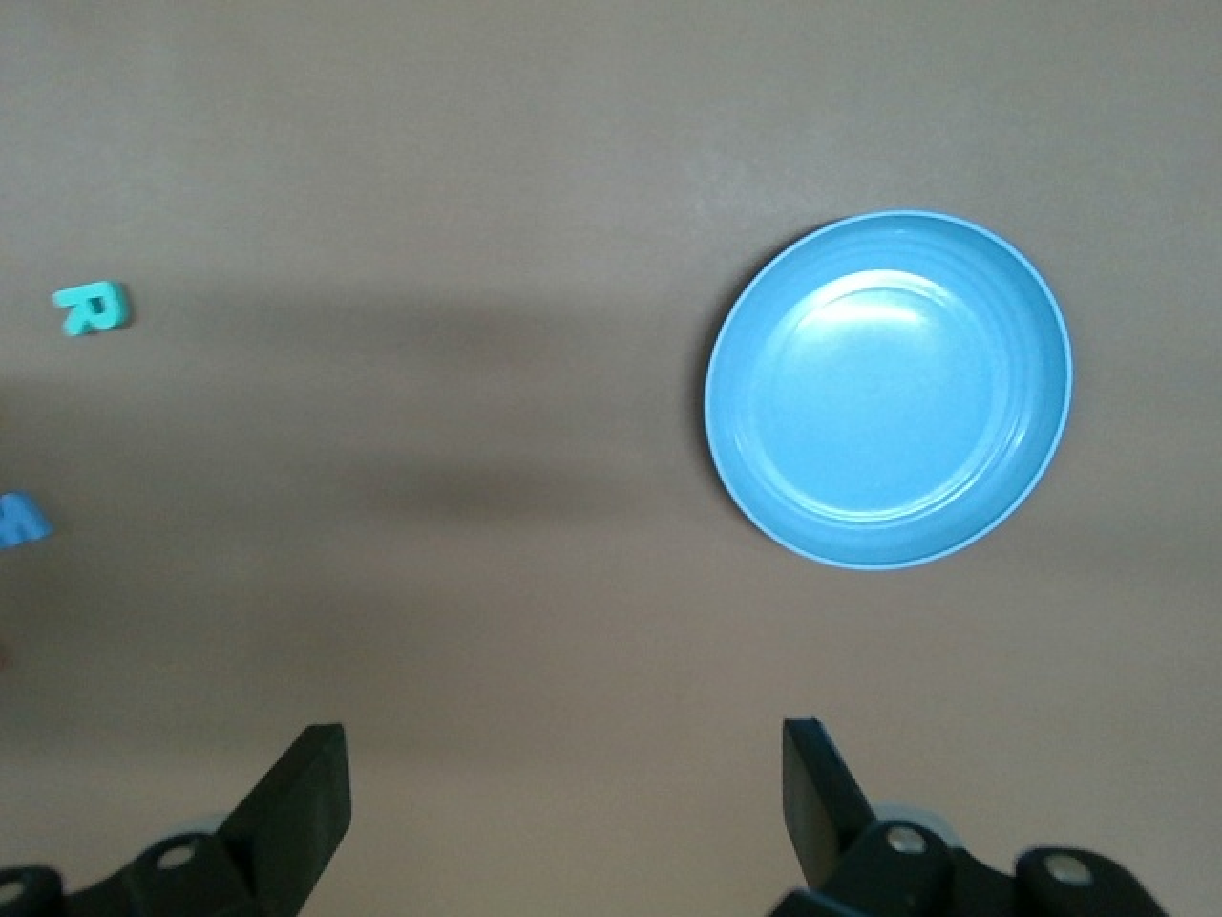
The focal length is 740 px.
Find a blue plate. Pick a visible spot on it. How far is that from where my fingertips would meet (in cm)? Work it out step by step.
Where the fingertips would meet: at (566, 730), depth ≈ 16.4 cm
Blue plate: at (888, 386), depth ≈ 41.5 cm
Forward = object depth − fingertip depth = 41.5 − 16.4 = 25.1 cm
Right of the fingertips ≈ 16.5 cm
Down from the fingertips ≈ -10.2 cm
Distance = √(forward² + right² + down²) = √(25.1² + 16.5² + (-10.2)²) = 31.7 cm
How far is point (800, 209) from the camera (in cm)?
39.8
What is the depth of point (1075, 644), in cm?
45.6
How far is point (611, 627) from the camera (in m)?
0.46
